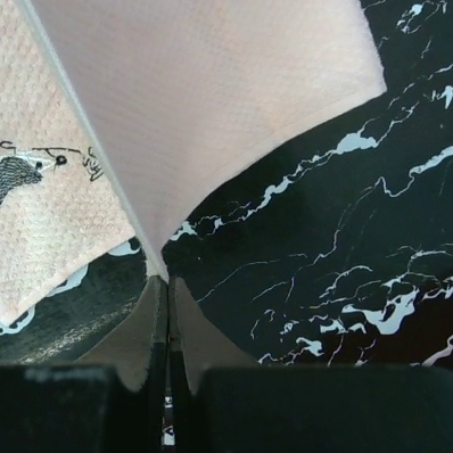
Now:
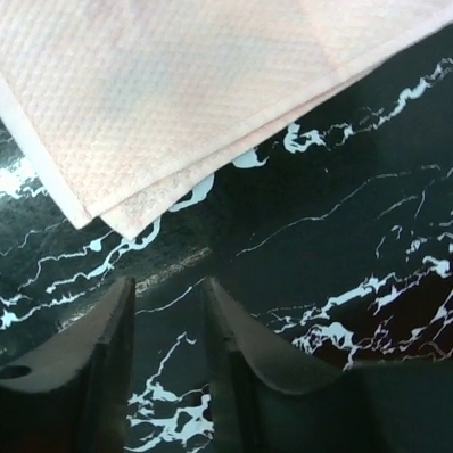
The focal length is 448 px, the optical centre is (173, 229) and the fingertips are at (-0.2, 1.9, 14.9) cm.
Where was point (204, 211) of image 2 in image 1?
[80, 296]
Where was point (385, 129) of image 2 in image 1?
[253, 220]
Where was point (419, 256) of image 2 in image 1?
[292, 337]
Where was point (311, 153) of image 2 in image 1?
[183, 241]
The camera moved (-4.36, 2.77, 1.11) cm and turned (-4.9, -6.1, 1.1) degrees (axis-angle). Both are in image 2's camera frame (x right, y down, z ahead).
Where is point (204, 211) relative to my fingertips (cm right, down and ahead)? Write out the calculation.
Match in image 1: (80, 296)
Lens distortion: small
Corrected for the turn = (80, 296) rotated by (4.9, 6.1, -1.1) degrees = (130, 258)
Parallax in x = 130 − 204 = -74 px
Pixels from centre = 130 − 173 = -43 px
Depth = (focal length × move right − pixels from centre × move ahead) ÷ parallax = (448 × (-4.36) − (-43) × 1.11) ÷ (-74) = (-1953.28 − (-47.73)) ÷ (-74) = -1905.55 ÷ (-74) = 25.8 cm
Right of the camera = (x − centre x) × depth ÷ focal length = (204 − 173) × 25.8 ÷ 448 = 1.8 cm
Down from the camera = (y − centre y) × depth ÷ focal length = (211 − 229) × 25.8 ÷ 448 = -1.0 cm
Offset = (right, down, depth) − fingertips = (1.8, -1.0, 25.8) − (-0.2, 1.9, 14.9) = (2.0, -2.9, 10.9) cm
Would closing now pinch that exact spot? no
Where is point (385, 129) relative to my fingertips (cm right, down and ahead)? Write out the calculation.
Match in image 1: (253, 220)
Lens distortion: small
Corrected for the turn = (253, 220) rotated by (4.9, 6.1, -1.1) degrees = (303, 179)
Parallax in x = 303 − 385 = -82 px
Pixels from centre = 303 − 173 = 130 px
Depth = (focal length × move right − pixels from centre × move ahead) ÷ parallax = (448 × (-4.36) − 130 × 1.11) ÷ (-82) = (-1953.28 − 144.3) ÷ (-82) = -2097.58 ÷ (-82) = 25.6 cm
Right of the camera ≈ 12.2 cm
Down from the camera ≈ -5.8 cm
Offset = (right, down, depth) − fingertips = (12.2, -5.8, 25.6) − (-0.2, 1.9, 14.9) = (12.4, -7.7, 10.7) cm
Would closing now pinch that exact spot? no
